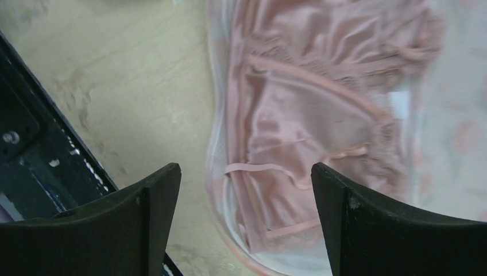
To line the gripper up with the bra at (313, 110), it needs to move 52 millimetres right.
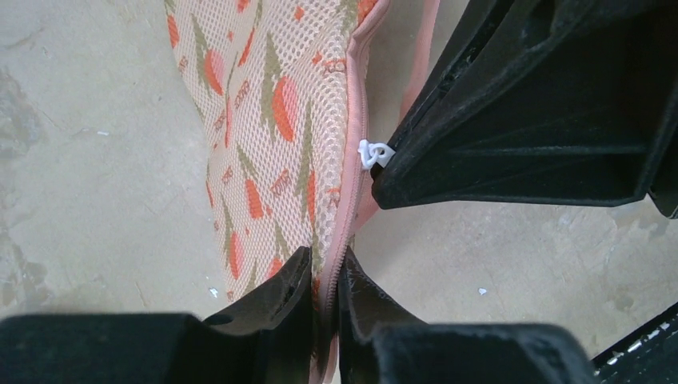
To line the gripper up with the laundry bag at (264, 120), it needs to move 31 millimetres left.
